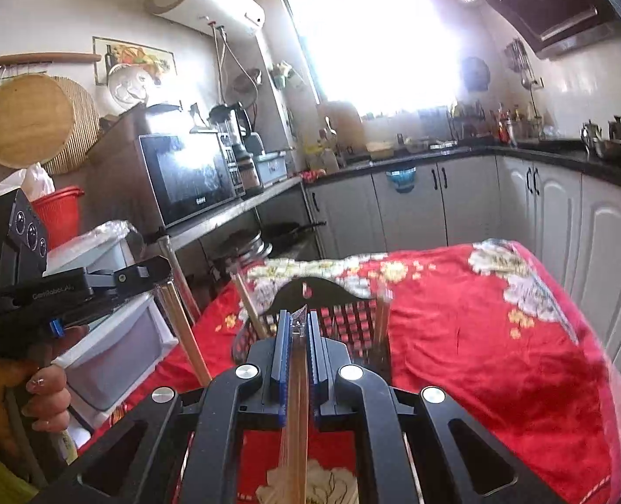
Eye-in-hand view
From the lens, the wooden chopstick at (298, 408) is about 0.111m away.
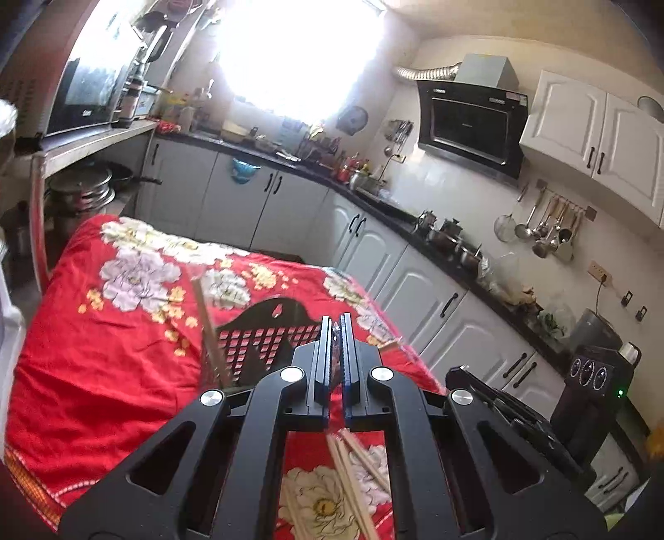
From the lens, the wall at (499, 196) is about 1.305m away.
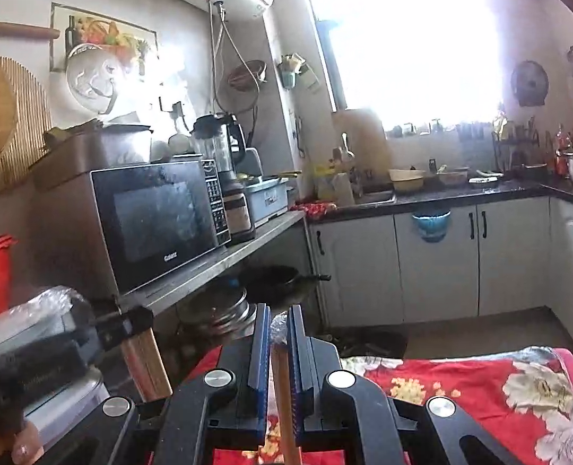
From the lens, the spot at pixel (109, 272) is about 0.569m away.
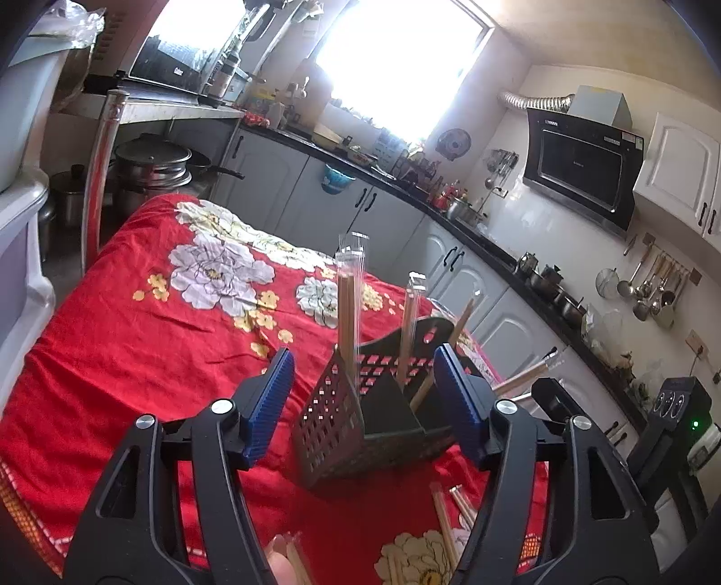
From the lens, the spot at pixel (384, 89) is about 1.721m away.
